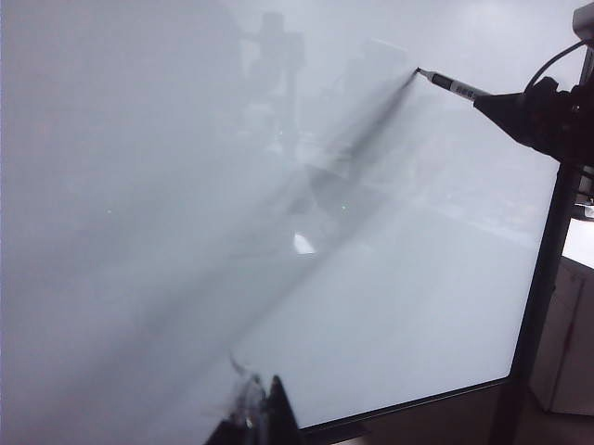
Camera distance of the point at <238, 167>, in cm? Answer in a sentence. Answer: It's 46 centimeters away.
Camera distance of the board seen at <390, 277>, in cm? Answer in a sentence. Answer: It's 60 centimeters away.
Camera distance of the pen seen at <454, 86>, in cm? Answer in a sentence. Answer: It's 47 centimeters away.
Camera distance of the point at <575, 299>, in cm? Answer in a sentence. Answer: It's 158 centimeters away.
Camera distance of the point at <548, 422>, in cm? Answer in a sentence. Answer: It's 172 centimeters away.
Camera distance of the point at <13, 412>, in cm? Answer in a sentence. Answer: It's 46 centimeters away.
